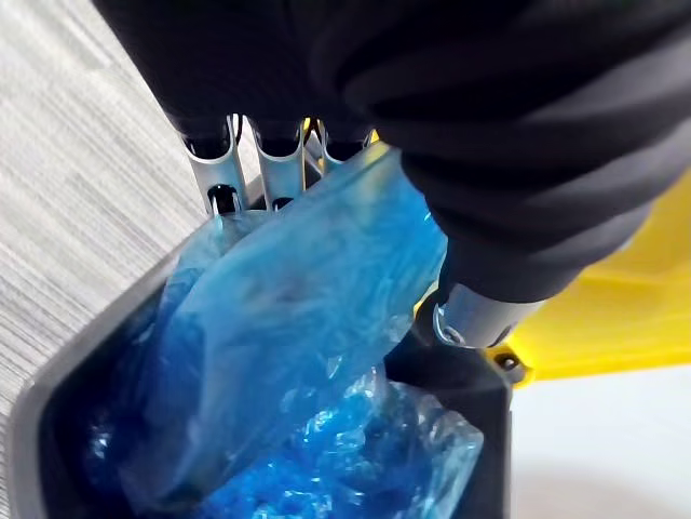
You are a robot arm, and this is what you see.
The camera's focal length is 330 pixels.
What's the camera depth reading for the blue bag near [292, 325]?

approximately 11.9 cm

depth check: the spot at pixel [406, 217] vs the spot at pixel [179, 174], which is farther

the spot at pixel [179, 174]

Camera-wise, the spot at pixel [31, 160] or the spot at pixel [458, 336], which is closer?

the spot at pixel [458, 336]

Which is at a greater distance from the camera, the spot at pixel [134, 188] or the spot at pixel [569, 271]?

the spot at pixel [134, 188]

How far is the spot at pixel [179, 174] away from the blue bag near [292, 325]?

approximately 59.4 cm

